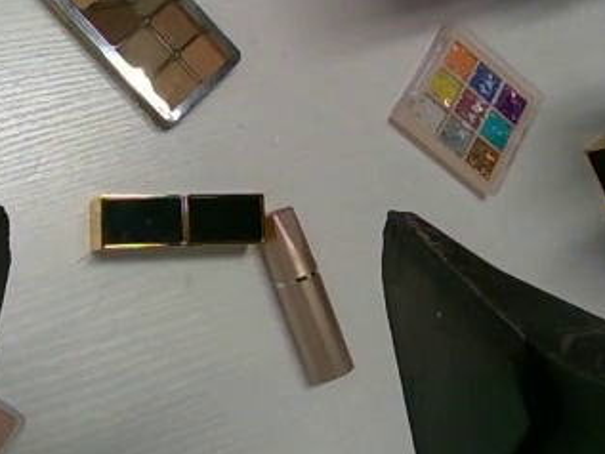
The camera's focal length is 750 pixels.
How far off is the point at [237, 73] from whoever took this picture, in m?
0.358 m.
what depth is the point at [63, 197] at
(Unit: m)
0.317 m.
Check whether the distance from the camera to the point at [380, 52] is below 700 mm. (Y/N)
Y.
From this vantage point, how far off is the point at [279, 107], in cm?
36.7 cm.
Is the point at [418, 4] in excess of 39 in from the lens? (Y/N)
N.
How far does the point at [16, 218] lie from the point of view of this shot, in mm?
307 mm.
